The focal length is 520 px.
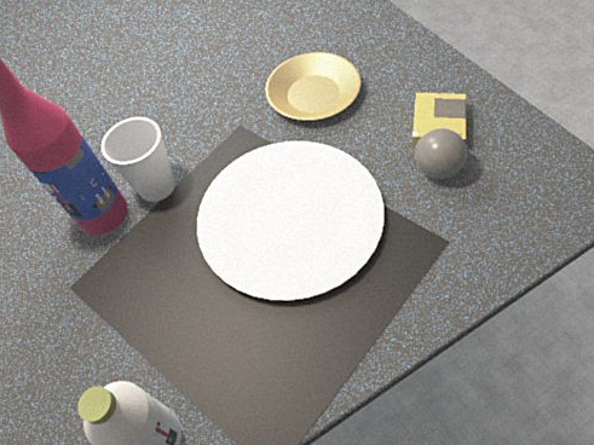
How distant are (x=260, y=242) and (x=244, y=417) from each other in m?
0.223

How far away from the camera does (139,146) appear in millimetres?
737

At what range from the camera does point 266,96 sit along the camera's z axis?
0.812 metres

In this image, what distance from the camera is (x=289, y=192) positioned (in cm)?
72.8

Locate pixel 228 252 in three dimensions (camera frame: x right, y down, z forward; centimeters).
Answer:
(-9.1, 3.9, 68.0)

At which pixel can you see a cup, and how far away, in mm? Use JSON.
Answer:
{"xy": [145, 169], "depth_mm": 681}

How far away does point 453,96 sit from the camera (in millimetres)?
763

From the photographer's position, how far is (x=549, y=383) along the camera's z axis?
1400 mm

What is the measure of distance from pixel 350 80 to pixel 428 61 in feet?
0.446

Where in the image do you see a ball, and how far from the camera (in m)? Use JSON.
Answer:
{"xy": [440, 152], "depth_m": 0.669}

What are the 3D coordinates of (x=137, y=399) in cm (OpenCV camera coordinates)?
(-15.1, 16.7, 48.4)

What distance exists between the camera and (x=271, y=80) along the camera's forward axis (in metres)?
0.832

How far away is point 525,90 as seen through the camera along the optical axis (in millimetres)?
1952

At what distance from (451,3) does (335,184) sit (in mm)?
1886

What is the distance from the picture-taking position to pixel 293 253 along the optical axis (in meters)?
0.676

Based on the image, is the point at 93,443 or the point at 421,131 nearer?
the point at 93,443

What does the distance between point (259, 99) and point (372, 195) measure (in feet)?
0.888

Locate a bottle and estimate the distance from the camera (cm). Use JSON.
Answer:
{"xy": [130, 423], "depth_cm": 46.9}
